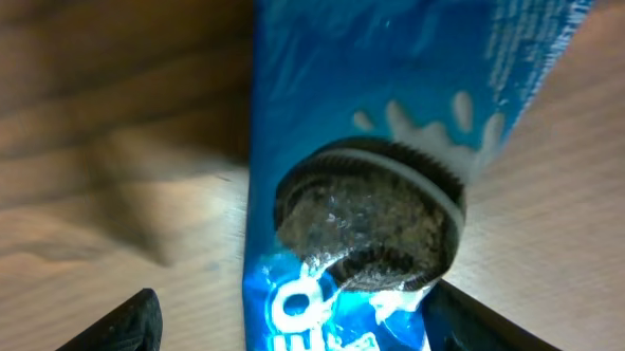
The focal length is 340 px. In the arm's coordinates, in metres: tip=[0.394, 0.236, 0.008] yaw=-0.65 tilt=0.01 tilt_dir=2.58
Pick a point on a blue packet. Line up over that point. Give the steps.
Blue packet: pixel (398, 80)
Spot straight below the gripper: (282, 314)
Error right in the image ≈ 0.021 m
Error up in the image ≈ 0.063 m
Image right, in the arm's axes = (cos(yaw), sin(yaw)) = (cos(-0.65), sin(-0.65)) = (0.796, -0.605)
Image up, in the arm's axes = (-sin(yaw), cos(yaw)) = (0.605, 0.796)
Move = error right × image right + error up × image up = 0.021 × (0.796, -0.605) + 0.063 × (0.605, 0.796) = (0.055, 0.037) m
Goal = tip + move = (0.394, 0.236) + (0.055, 0.037) = (0.449, 0.273) m
Distance to move = √(0.055² + 0.037²) = 0.066 m
Lined up to begin with (within 0.02 m)? 0.066 ≥ 0.02, so no
